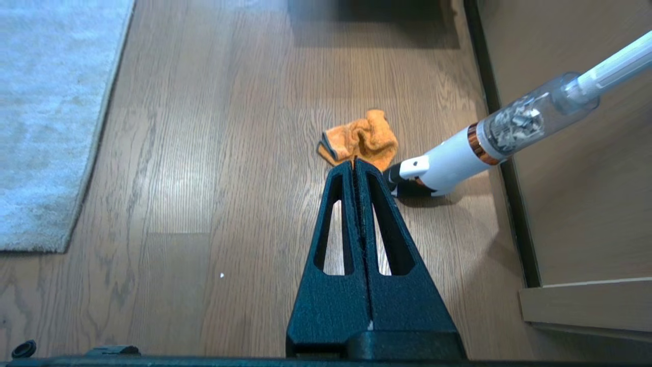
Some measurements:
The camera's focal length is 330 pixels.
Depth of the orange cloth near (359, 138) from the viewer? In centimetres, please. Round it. 71cm
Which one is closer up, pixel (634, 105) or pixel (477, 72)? pixel (634, 105)
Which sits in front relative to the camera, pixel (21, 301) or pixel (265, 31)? pixel (21, 301)
